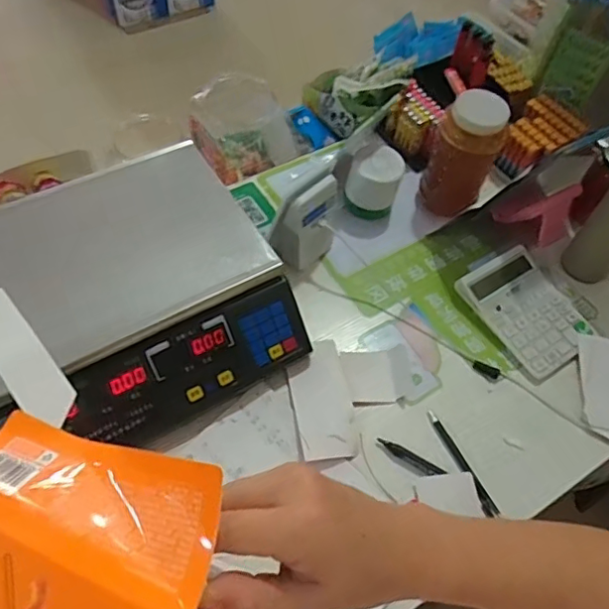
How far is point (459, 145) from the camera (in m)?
0.72
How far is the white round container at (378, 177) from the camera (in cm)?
81.2
